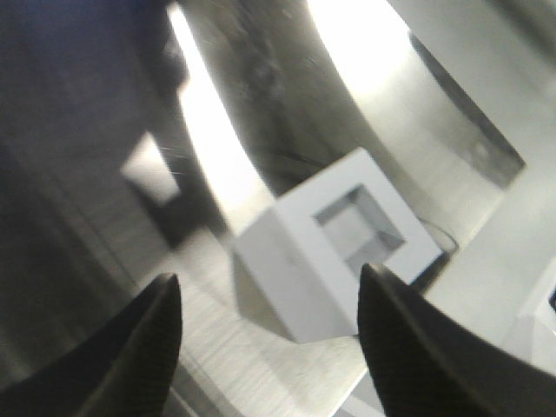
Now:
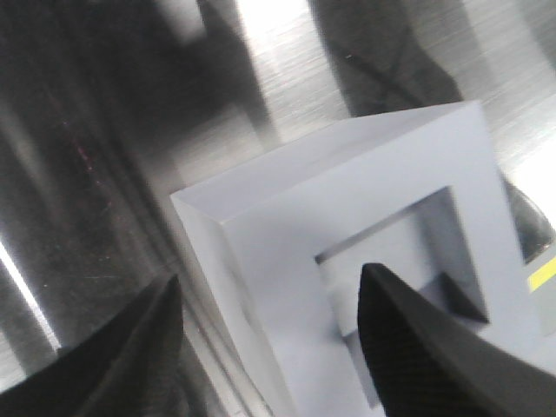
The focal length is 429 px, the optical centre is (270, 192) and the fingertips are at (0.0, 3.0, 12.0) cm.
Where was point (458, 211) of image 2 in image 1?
[372, 195]
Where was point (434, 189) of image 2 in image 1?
[356, 185]
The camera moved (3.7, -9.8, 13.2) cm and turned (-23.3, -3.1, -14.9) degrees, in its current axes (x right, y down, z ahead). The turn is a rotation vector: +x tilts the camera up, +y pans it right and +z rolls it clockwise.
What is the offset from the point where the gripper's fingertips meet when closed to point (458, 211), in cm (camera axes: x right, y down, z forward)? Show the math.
Match in image 1: (372, 195)
Lens distortion: small
Corrected for the turn = (372, 195) rotated by (23.3, 3.1, 14.9) degrees = (425, 45)
Parallax in y = 45 − 211 = -166 px
Pixels from centre = 45 − 192 = -147 px
Depth = (focal length × move down − pixels from centre × move ahead) / parallax = (429 × (-9.8) − (-147) × 13.2) / (-166) = (-4204.2 − (-1940.4)) / (-166) = -2263.8 / (-166) = 13.6 cm
Right of the camera = (x − centre x) × depth / focal length = (458 − 270) × 13.6 / 429 = 6.0 cm
Down from the camera = (y − centre y) × depth / focal length = (211 − 192) × 13.6 / 429 = 0.6 cm
From the fingertips = (right, down, depth) − fingertips = (6.0, 0.6, 13.6) − (0.0, 3.0, 12.0) = (6.0, -2.4, 1.6) cm
Would the fingertips close on that exact spot? no
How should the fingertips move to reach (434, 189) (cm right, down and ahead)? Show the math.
Match in image 1: (356, 185)
Lens distortion: small
Corrected for the turn = (356, 185) rotated by (23.3, 3.1, 14.9) degrees = (412, 29)
Parallax in y = 29 − 189 = -160 px
Pixels from centre = 29 − 192 = -163 px
Depth = (focal length × move down − pixels from centre × move ahead) / parallax = (429 × (-9.8) − (-163) × 13.2) / (-160) = (-4204.2 − (-2151.6)) / (-160) = -2052.6 / (-160) = 12.8 cm
Right of the camera = (x − centre x) × depth / focal length = (434 − 270) × 12.8 / 429 = 4.9 cm
Down from the camera = (y − centre y) × depth / focal length = (189 − 192) × 12.8 / 429 = -0.1 cm
From the fingertips = (right, down, depth) − fingertips = (4.9, -0.1, 12.8) − (0.0, 3.0, 12.0) = (4.9, -3.1, 0.8) cm
Would the fingertips close on that exact spot? no
